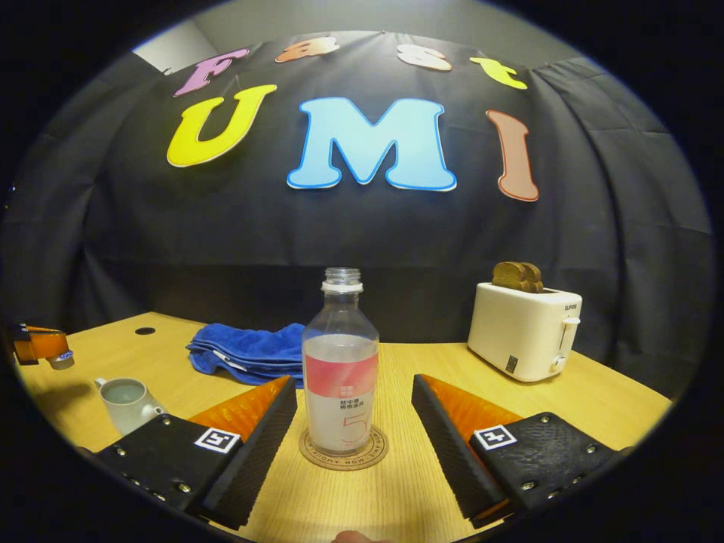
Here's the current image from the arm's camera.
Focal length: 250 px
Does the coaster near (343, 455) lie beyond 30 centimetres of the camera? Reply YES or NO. NO.
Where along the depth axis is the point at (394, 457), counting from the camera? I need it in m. 0.177 metres.
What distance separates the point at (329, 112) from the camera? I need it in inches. 19.3 inches.
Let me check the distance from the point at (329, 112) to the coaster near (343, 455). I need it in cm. 73.8 centimetres.
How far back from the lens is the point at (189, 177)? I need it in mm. 486 millimetres.
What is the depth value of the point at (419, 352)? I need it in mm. 482 millimetres.
